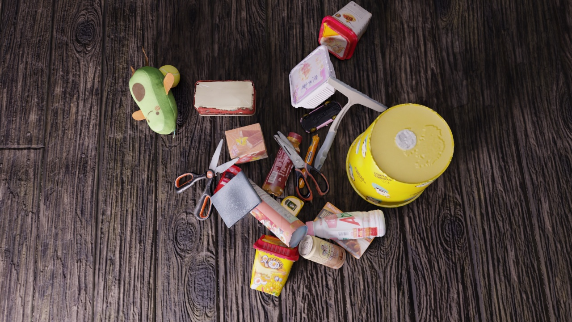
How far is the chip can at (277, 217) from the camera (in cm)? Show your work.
Edge pixels: (248, 179), (306, 226)
Real size parallel to the image plane ~ 19.1 cm
Apparent size = sqrt((306 - 248)**2 + (226 - 179)**2) = 75 px
Focal length ~ 410 px
Distance from the camera = focal length * real size / apparent size = 410 * 19.1 / 75 = 104.4 cm
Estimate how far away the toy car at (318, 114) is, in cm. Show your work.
Edge pixels: (302, 128), (340, 104)
Real size parallel to the image plane ~ 12.4 cm
Apparent size = sqrt((340 - 302)**2 + (128 - 104)**2) = 45 px
Distance from the camera = focal length * real size / apparent size = 410 * 12.4 / 45 = 113.0 cm
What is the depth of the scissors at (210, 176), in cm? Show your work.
Edge pixels: (174, 185), (223, 143)
Real size parallel to the image plane ~ 17.1 cm
Apparent size = sqrt((223 - 174)**2 + (185 - 143)**2) = 65 px
Distance from the camera = focal length * real size / apparent size = 410 * 17.1 / 65 = 107.9 cm
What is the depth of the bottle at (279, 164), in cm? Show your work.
Edge pixels: (297, 133), (270, 194)
Real size parallel to the image plane ~ 18.0 cm
Apparent size = sqrt((297 - 270)**2 + (194 - 133)**2) = 67 px
Distance from the camera = focal length * real size / apparent size = 410 * 18.0 / 67 = 110.1 cm
